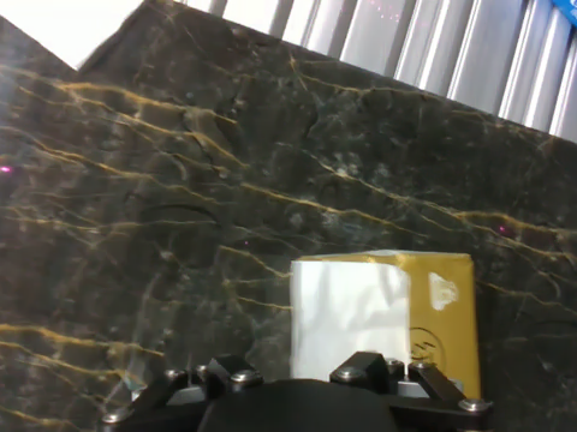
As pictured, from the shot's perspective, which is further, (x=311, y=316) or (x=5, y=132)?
(x=5, y=132)

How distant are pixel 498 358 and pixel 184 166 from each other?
23.3cm

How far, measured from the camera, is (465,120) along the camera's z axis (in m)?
0.36

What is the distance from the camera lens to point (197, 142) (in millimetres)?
332

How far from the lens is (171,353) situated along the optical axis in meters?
0.32

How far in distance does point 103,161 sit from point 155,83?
5.6cm

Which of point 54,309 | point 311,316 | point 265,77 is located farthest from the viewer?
point 265,77

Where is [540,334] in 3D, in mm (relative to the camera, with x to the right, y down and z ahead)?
(166, 78, 354)

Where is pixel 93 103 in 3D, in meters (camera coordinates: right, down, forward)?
(-0.115, -0.066, 0.324)

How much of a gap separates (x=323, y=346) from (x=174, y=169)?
0.452 ft

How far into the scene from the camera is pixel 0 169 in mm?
315

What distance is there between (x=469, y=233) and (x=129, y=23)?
25.0cm

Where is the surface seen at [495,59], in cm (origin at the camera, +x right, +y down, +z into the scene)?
(14.2, -10.7, 36.7)

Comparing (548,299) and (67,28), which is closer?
(67,28)

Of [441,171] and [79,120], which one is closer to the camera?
[79,120]

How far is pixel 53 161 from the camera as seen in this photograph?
1.046ft

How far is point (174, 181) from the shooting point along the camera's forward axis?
1.075 feet

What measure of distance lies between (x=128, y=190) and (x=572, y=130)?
29.8 cm

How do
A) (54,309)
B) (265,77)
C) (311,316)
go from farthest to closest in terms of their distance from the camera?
(265,77) → (54,309) → (311,316)

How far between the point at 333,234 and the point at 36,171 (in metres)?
0.18

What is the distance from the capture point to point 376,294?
0.28m

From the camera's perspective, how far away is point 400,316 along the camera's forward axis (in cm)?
28.1

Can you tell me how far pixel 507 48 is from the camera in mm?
369
